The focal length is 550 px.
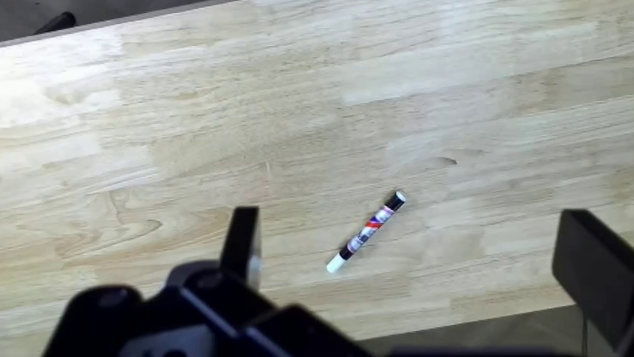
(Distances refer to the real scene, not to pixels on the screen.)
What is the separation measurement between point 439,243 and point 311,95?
0.890 ft

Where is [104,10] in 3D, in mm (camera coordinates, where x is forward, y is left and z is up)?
(1229, 480, 379)

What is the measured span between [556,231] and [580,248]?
634 millimetres

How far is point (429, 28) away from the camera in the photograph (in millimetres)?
579

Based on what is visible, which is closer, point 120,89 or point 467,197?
point 120,89

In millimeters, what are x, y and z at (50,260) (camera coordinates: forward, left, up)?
(711, 345, -106)

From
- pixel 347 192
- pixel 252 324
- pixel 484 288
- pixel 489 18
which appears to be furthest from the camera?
pixel 484 288

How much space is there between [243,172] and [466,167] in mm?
271

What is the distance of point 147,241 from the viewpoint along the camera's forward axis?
27.77 inches

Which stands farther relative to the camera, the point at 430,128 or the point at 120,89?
the point at 430,128

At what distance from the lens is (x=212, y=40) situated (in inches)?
22.61

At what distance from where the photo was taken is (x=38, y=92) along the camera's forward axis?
23.36 inches

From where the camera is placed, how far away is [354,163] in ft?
2.170

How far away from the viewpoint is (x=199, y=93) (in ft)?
1.984

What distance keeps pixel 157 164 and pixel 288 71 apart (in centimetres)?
19.3

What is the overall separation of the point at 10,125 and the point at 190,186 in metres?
0.210

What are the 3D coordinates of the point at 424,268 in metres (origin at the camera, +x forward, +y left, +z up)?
(0.753, -0.146, -0.122)

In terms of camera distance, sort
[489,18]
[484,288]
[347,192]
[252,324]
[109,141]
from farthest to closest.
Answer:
[484,288] → [347,192] → [109,141] → [489,18] → [252,324]

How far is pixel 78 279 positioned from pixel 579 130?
658 millimetres

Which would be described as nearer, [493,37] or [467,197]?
[493,37]

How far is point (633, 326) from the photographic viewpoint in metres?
0.096

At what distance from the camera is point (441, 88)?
616 millimetres

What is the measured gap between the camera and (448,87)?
61.6cm
